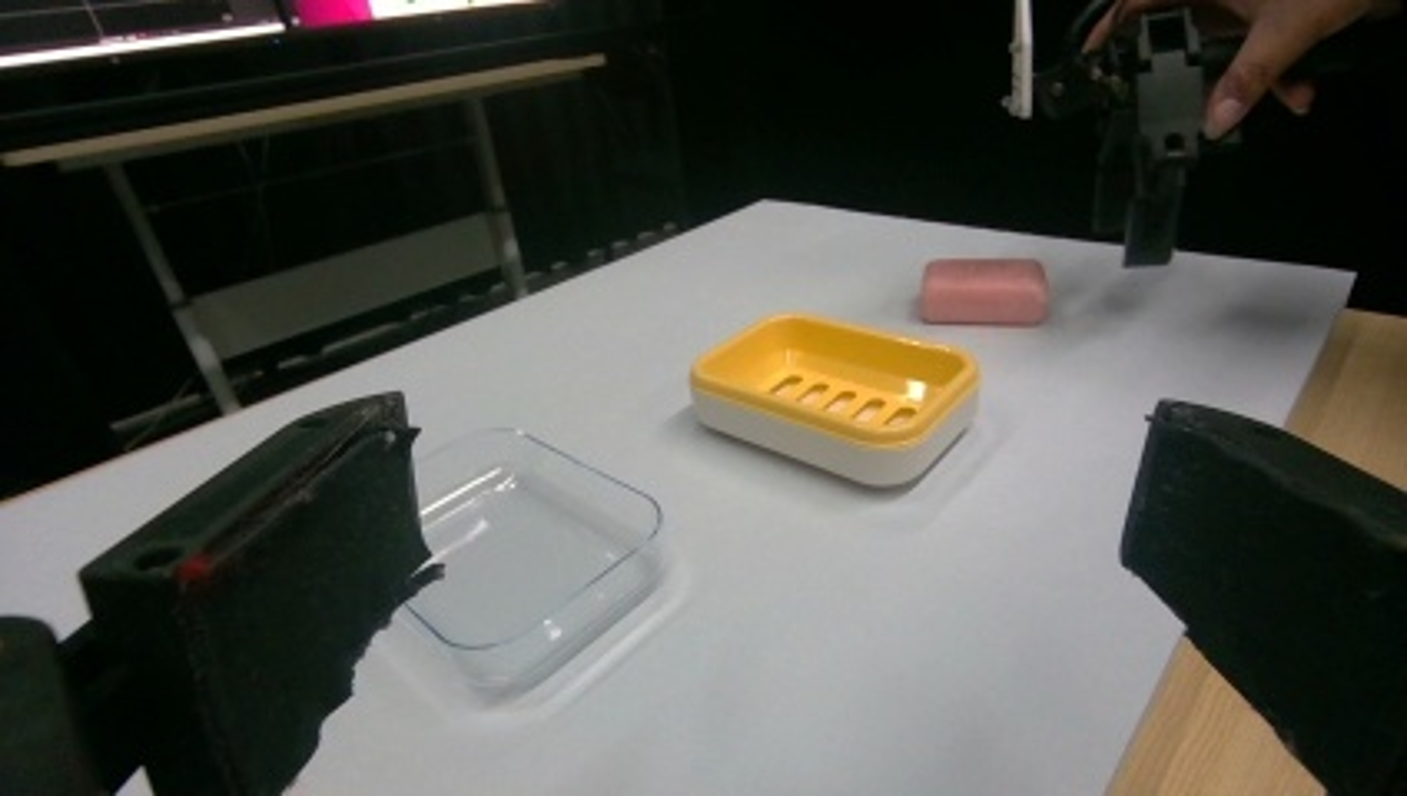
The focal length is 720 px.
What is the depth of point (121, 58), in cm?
162.4
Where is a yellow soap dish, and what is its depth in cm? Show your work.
Position in the image: (851, 396)
Endpoints: (696, 368), (965, 427)
Size in the image = sqrt((965 - 696)**2 + (427 - 368)**2) = 275 px
Real size ~ 13.7 cm
Distance from the camera = focal length * real size / size in the image = 720 * 13.7 / 275 = 35.9 cm
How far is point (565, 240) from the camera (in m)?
2.507
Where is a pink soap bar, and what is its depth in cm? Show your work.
Position in the image: (980, 290)
Endpoints: (924, 291), (1046, 291)
Size in the image = 1046 - 924 = 122 px
Real size ~ 7.3 cm
Distance from the camera = focal length * real size / size in the image = 720 * 7.3 / 122 = 43.1 cm
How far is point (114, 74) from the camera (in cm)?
163.0
